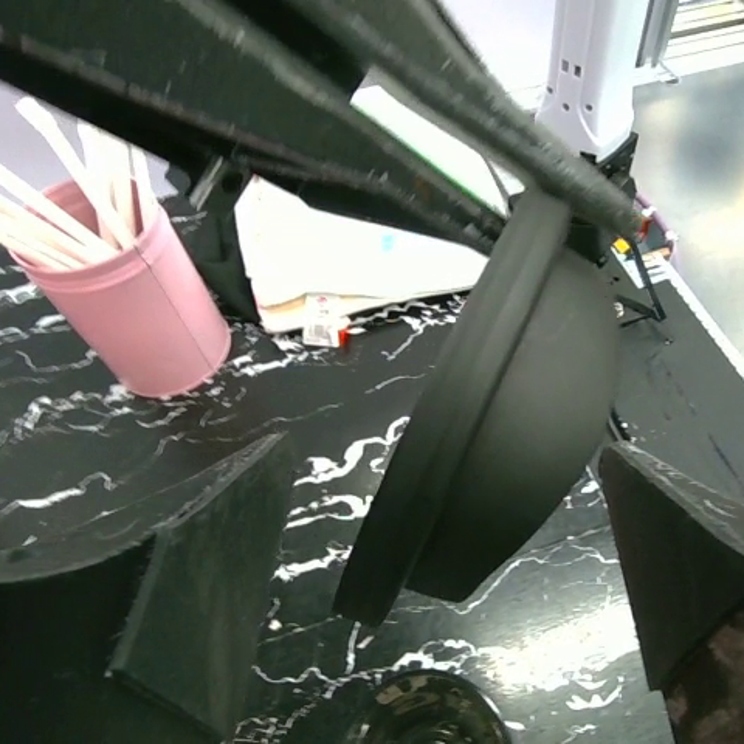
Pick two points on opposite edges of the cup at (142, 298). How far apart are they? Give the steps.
True size ≈ 10.0 cm
Edge pixels: (79, 334), (196, 269)
Size in the image = √((196 - 79)² + (334 - 269)²) = 134 px
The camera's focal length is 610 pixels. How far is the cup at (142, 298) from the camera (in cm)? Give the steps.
Depth = focal length × true size / size in the image = 610 × 10.0 / 134 = 45.5 cm
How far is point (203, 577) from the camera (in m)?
0.093
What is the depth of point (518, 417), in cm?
8.3
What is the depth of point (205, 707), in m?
0.095
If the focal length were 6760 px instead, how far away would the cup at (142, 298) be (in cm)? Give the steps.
Depth = focal length × true size / size in the image = 6760 × 10.0 / 134 = 504.5 cm
